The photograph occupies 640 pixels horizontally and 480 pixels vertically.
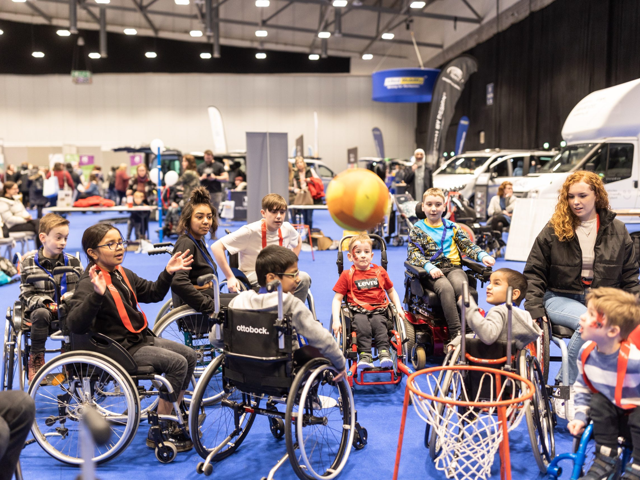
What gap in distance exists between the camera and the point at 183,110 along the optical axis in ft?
85.4

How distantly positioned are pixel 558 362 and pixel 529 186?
25.7 ft

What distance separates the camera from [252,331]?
2.51m

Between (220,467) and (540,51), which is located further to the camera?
(540,51)

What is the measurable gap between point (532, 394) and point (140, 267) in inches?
286

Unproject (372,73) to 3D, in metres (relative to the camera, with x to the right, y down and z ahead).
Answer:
(2.10, -6.66, 22.99)

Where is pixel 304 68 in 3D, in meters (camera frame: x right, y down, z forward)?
(-0.73, -7.96, 26.57)

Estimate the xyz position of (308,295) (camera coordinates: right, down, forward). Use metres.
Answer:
(-0.09, 0.41, 4.22)

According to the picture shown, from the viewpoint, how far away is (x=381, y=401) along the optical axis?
12.0 feet

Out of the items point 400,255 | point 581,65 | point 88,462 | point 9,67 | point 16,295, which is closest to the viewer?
point 88,462

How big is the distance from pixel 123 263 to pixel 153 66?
19.1 metres

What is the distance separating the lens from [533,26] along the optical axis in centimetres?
1699

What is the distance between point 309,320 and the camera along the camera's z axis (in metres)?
2.58

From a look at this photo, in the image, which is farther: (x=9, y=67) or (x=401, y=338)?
(x=9, y=67)

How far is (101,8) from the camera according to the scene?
21194mm

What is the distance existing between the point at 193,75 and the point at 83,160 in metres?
6.40

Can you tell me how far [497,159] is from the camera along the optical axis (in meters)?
14.9

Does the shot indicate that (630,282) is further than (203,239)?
No

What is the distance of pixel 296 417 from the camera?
2446 millimetres

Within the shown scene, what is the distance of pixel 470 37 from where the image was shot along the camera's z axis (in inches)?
825

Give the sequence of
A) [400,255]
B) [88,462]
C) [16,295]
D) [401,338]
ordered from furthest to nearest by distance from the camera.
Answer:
[400,255] → [16,295] → [401,338] → [88,462]

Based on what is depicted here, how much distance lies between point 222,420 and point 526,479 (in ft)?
5.49

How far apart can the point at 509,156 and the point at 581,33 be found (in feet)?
12.5
